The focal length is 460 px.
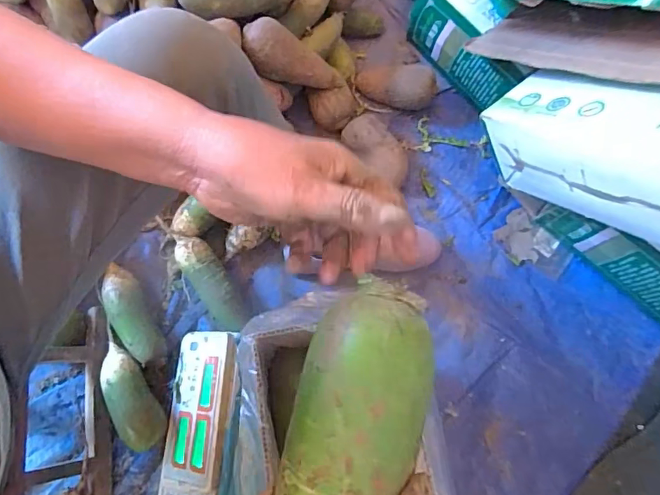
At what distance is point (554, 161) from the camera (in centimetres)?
59.5

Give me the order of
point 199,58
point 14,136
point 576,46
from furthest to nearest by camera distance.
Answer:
point 576,46
point 199,58
point 14,136

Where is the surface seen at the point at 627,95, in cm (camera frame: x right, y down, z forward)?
(32.7, -17.1, 53.7)

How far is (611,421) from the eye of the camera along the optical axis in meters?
0.70

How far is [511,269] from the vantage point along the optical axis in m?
0.76

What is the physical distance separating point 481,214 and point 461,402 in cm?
29.6

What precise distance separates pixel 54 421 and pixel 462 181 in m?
0.72

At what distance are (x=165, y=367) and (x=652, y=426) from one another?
2.245ft

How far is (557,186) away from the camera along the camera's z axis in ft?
2.05

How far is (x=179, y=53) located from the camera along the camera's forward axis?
0.35 m

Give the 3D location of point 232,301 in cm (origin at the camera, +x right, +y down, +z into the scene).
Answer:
(-14.4, 7.9, 66.6)

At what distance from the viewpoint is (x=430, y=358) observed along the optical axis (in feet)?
0.77

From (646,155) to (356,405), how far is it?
1.442 feet

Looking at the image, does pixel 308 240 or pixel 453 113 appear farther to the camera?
pixel 453 113

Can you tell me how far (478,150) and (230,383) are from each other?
55.7 cm

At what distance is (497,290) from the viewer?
2.470 feet

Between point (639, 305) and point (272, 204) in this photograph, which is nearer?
point (272, 204)

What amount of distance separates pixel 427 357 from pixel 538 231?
628mm

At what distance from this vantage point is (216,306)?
0.67 meters

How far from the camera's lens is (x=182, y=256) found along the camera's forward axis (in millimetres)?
662

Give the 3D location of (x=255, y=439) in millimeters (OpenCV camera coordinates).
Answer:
(-59, 147, 361)

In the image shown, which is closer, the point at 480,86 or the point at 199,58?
the point at 199,58

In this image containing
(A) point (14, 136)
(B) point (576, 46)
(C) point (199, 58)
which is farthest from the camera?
(B) point (576, 46)
